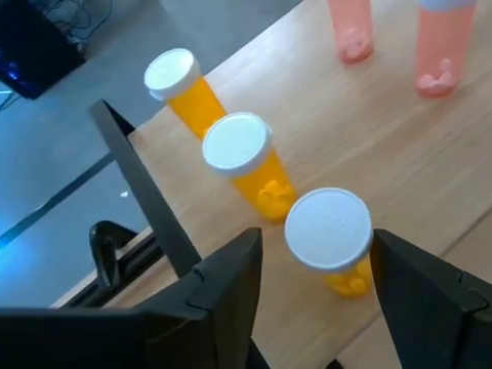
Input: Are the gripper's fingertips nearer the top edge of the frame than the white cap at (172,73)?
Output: No.
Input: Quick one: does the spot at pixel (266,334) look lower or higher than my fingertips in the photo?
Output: The spot at pixel (266,334) is lower in the photo.
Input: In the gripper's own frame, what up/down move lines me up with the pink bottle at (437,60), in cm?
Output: The gripper should go 5.8 cm up.
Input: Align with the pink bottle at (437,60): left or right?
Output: The pink bottle at (437,60)? right.
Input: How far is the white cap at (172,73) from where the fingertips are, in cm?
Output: approx 10.8 cm
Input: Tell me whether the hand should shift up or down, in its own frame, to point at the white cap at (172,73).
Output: Go up.
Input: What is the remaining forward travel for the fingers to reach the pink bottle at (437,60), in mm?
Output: I'd say 84 mm.
